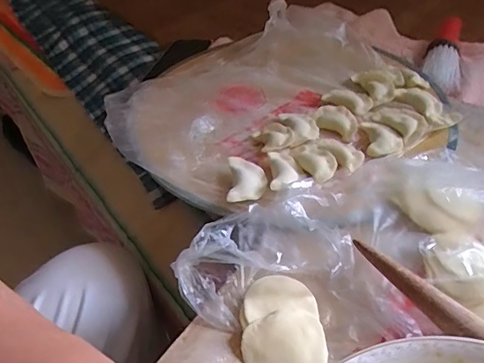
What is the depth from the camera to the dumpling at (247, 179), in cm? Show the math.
Opposite edges: (237, 156), (237, 202)
True size across the line of sight ≈ 4.2 cm
Apparent size = 202 - 156 = 46 px
Focal length ≈ 440 px
Distance = focal length × true size / apparent size = 440 × 4.2 / 46 = 40.2 cm
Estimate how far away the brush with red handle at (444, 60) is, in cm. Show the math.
Opposite edges: (447, 17), (447, 94)
True size across the line of sight ≈ 10.2 cm
Apparent size = 94 - 17 = 77 px
Distance = focal length × true size / apparent size = 440 × 10.2 / 77 = 58.3 cm
